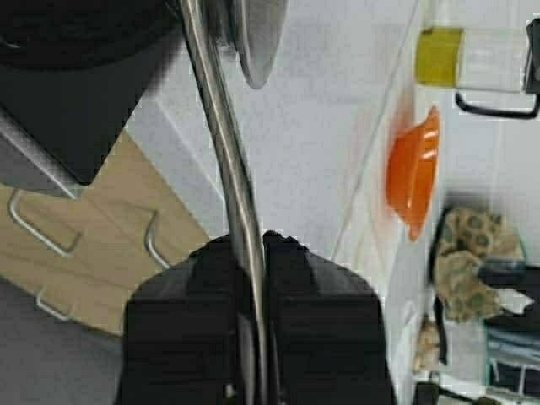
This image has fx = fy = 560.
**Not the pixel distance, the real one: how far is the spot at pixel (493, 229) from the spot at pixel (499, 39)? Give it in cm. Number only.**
71.5

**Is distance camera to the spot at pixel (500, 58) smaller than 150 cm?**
yes

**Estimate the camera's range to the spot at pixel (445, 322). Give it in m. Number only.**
1.427

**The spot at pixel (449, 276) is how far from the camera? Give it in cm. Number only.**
140.3

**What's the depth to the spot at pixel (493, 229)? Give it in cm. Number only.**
140.4

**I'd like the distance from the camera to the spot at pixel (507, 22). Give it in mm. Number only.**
997

